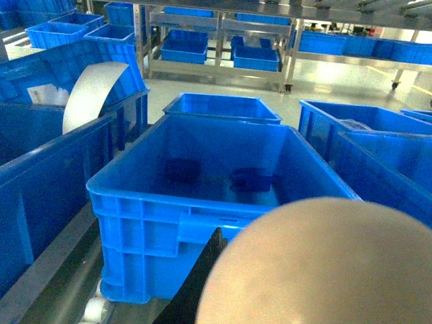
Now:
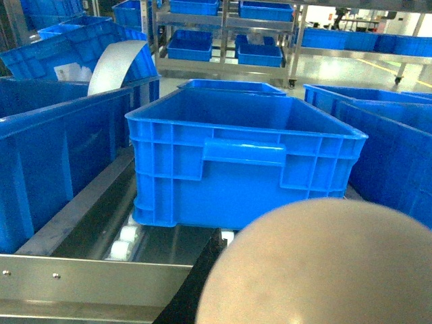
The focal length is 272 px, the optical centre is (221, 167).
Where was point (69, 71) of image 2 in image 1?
[44, 92]
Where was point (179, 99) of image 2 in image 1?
[163, 131]
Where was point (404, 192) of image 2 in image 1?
hidden
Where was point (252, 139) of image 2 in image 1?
[234, 215]
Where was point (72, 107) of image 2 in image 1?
[30, 163]
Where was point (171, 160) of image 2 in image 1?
[142, 237]
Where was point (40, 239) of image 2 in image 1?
out of view
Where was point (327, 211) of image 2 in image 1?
on the gripper
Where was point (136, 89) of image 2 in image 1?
[119, 112]
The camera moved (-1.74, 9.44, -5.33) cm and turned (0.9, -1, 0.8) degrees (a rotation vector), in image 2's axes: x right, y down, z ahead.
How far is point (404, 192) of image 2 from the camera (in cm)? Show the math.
In image 1: hidden, so can't triangulate
Depth by eye ≈ 43.9 cm
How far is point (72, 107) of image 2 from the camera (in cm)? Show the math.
In image 1: (30, 163)
Lens distortion: small
Without the rotation = (30, 163) rotated by (-0.9, 1, -0.8) degrees = (37, 170)
Disparity in y = 170 - 107 = 63 px
Pixels from centre = 170 - 167 = 3 px
Depth = (focal length · move down - pixels from centre · move ahead) / disparity = (272 · 9.44 - 3 · (-5.33)) / 63 = (2567.68 - (-15.99)) / 63 = 2583.67 / 63 = 41.0 cm
